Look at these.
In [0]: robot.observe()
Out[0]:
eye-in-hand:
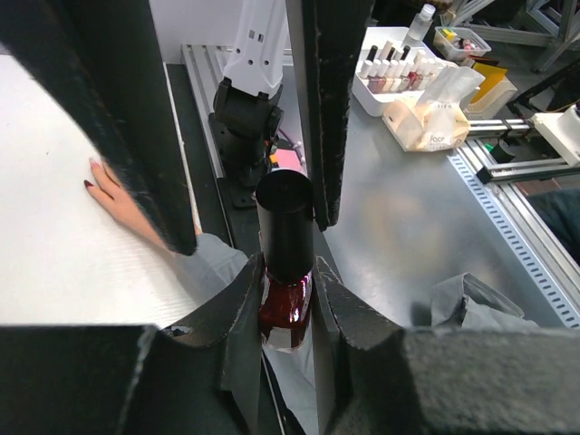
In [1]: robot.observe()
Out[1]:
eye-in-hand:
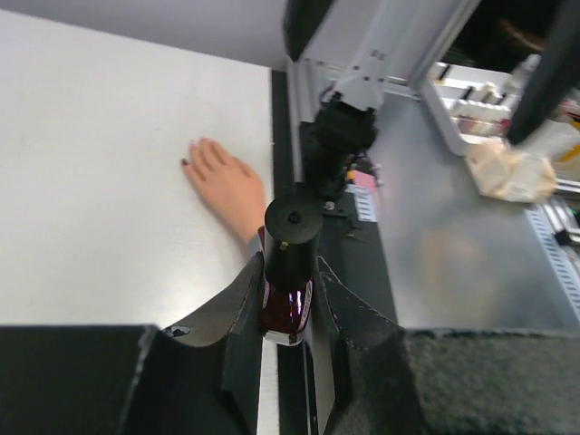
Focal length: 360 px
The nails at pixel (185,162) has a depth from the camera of 51.8 centimeters.
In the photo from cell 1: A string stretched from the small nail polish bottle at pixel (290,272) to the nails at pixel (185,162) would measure 45.2 centimeters.
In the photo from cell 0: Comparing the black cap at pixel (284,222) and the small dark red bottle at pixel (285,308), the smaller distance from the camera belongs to the black cap.
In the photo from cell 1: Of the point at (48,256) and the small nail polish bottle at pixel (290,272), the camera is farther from the point at (48,256).
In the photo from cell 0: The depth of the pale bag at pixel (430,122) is 65.2 centimeters.
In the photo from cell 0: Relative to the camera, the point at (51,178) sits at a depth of 46.0 centimeters.
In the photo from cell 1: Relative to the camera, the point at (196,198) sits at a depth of 49.6 centimeters.
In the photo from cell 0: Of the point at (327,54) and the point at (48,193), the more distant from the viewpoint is the point at (48,193).
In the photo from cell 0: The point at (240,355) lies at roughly 8.0 centimeters from the camera.
